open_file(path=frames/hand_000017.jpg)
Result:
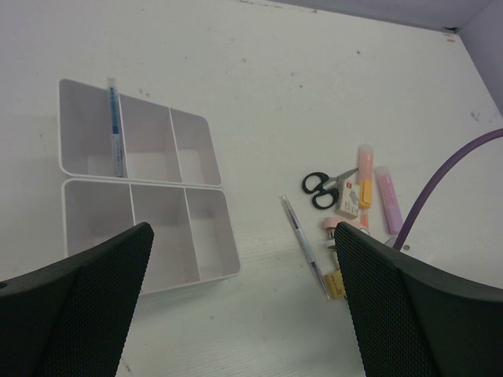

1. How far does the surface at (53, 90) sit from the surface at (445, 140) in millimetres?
That's roughly 682 millimeters.
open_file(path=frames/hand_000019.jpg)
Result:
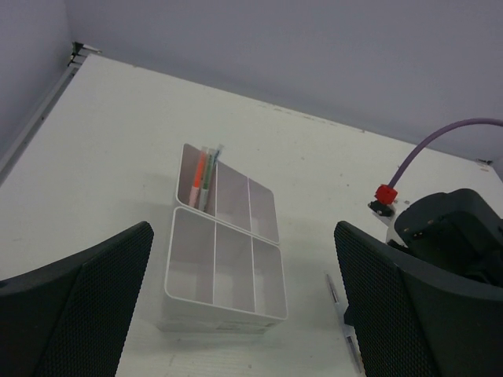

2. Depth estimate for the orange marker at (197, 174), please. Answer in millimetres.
Somewhere near 392 millimeters.
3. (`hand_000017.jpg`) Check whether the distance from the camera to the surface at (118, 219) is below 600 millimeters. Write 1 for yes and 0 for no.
1
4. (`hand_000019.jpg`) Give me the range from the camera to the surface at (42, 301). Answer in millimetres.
About 73 millimeters from the camera.
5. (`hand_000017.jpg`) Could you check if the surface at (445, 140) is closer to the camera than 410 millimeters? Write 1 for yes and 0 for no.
0
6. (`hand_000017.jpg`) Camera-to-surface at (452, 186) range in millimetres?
I'd estimate 569 millimeters.
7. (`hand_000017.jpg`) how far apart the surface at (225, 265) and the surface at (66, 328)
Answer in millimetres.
It's about 279 millimeters.
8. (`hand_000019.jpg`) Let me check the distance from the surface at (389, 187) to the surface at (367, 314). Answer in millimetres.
Estimated: 293 millimeters.
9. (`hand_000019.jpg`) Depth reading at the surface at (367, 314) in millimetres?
That's 110 millimeters.
